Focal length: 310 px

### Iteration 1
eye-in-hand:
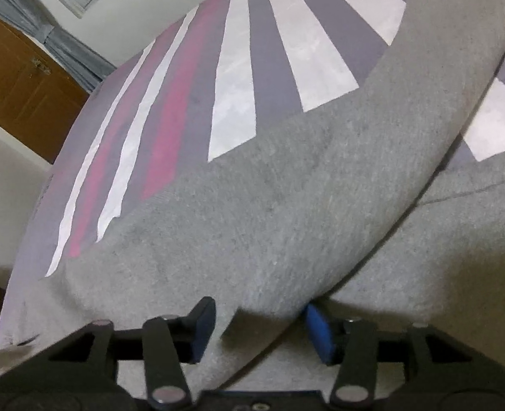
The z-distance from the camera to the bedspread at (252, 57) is 42.0 cm.
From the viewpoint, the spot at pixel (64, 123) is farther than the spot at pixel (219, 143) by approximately 160.0 cm.
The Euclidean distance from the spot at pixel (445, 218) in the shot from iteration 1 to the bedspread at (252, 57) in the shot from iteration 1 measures 36.3 cm.

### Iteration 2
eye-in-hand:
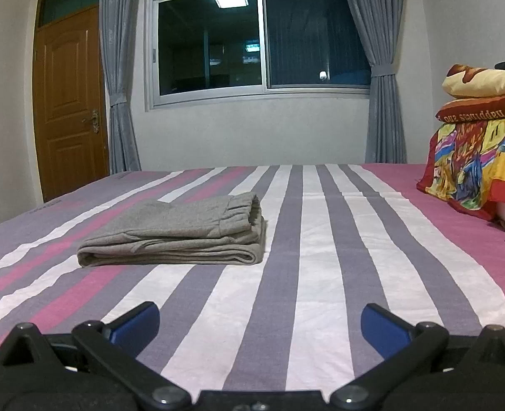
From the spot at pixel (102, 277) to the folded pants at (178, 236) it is 12.9 cm.
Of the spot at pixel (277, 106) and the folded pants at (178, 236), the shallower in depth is the folded pants at (178, 236).
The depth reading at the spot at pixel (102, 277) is 40.2 cm.
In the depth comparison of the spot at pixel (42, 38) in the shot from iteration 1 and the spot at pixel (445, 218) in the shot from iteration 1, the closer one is the spot at pixel (445, 218) in the shot from iteration 1.
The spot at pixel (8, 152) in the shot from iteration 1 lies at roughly 188.2 cm from the camera.
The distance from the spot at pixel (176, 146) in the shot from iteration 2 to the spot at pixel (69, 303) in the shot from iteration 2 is 196.0 cm.
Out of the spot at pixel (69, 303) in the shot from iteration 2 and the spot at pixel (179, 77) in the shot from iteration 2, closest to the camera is the spot at pixel (69, 303) in the shot from iteration 2.
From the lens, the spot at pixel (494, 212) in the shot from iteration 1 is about 14.1 cm away.
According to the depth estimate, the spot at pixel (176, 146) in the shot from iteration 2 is 218.5 cm from the camera.
